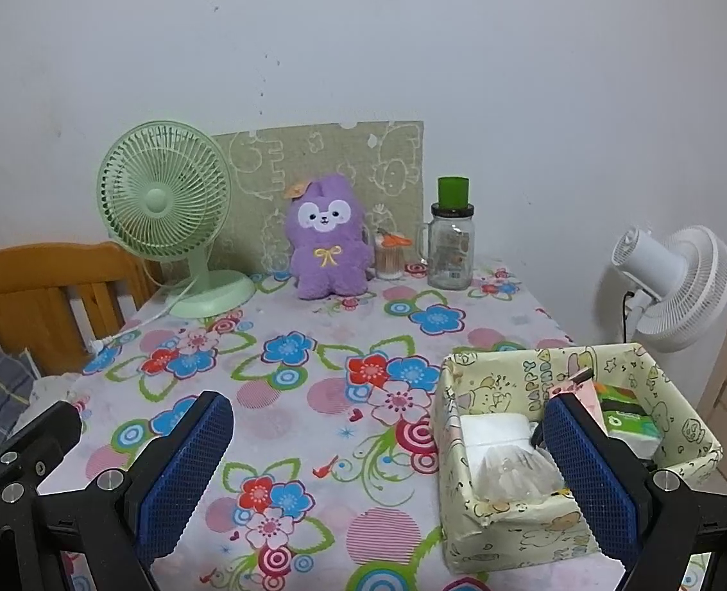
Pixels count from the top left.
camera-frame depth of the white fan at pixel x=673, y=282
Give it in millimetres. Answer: 618 millimetres
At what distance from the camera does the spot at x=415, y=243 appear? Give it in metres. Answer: 0.779 metres
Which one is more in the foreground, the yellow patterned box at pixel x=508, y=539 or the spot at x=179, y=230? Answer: the yellow patterned box at pixel x=508, y=539
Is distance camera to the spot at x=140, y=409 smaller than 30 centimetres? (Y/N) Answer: N
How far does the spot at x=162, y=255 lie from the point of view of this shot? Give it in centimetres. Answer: 55.0 centimetres
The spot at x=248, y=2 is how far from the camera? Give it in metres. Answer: 0.564 metres
